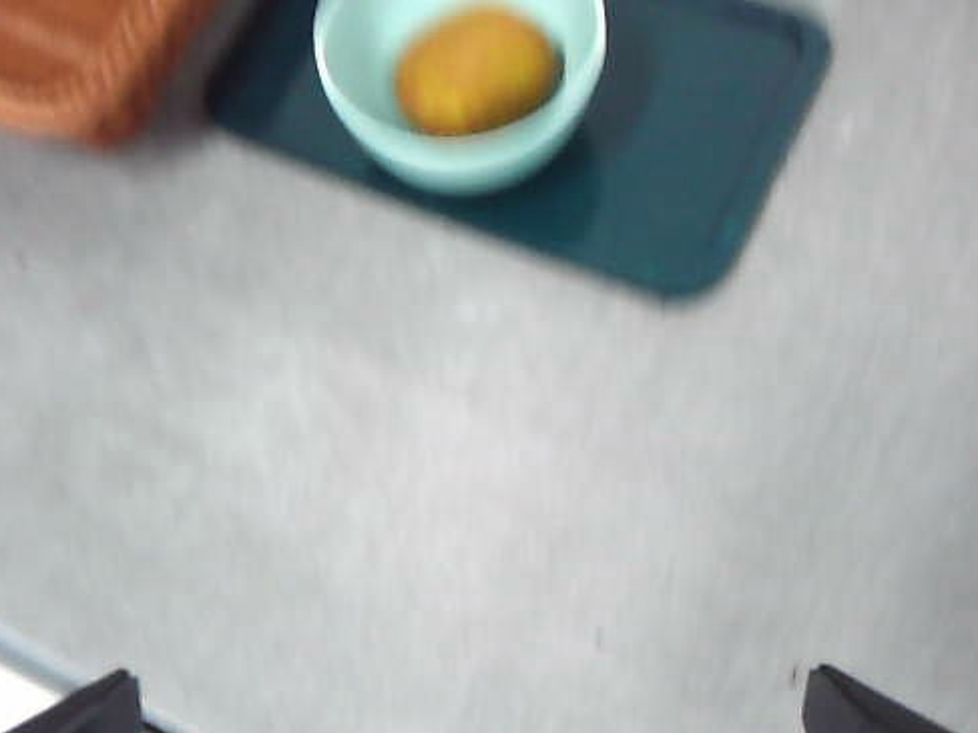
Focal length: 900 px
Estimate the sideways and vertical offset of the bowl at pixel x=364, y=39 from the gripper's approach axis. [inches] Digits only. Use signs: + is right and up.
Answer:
-1.9, 4.2
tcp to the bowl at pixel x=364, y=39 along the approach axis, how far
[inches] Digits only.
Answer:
13.2
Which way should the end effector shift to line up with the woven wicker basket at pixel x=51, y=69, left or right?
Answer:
left
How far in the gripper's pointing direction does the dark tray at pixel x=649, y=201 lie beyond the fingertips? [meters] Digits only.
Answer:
0.319
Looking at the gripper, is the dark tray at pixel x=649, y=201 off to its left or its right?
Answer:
right
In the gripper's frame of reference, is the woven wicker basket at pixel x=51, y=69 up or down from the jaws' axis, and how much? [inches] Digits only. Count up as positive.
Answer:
3.9
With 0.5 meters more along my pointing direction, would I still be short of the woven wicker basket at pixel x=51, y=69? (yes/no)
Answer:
no
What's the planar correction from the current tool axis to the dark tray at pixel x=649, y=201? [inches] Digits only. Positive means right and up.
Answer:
3.1, 1.6
